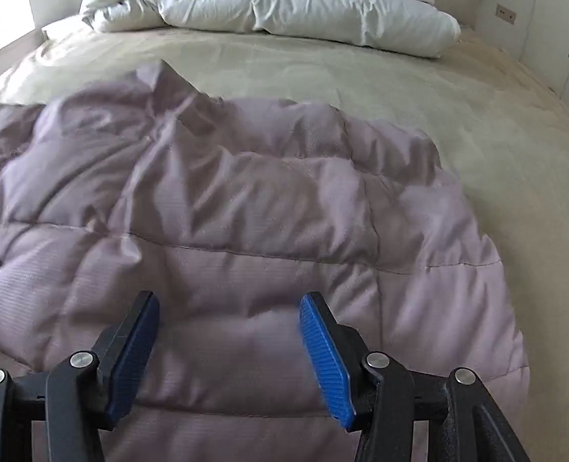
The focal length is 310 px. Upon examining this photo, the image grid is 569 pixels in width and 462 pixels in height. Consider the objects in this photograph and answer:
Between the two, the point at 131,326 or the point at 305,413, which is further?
the point at 305,413

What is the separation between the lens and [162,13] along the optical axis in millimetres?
591

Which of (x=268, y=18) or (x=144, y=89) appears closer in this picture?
(x=144, y=89)

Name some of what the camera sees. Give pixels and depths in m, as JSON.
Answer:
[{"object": "jacket", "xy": [238, 207], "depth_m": 0.145}]

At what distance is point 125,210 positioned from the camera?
0.440 feet

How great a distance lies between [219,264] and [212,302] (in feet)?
0.056

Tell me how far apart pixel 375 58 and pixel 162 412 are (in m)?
0.668

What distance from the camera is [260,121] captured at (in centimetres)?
20.1

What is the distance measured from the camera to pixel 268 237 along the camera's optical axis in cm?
14.3

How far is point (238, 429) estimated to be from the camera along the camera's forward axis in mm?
98

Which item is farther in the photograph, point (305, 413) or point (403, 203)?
point (403, 203)

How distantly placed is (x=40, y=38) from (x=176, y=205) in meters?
1.861

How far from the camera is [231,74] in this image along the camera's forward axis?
0.436m

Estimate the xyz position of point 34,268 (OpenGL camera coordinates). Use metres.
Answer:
(-0.112, -0.019, -0.109)

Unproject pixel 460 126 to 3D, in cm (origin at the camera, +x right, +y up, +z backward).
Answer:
(27.2, 15.0, -40.2)

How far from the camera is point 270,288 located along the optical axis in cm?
13.1

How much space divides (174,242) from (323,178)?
88 millimetres

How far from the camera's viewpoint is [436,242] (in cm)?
18.0
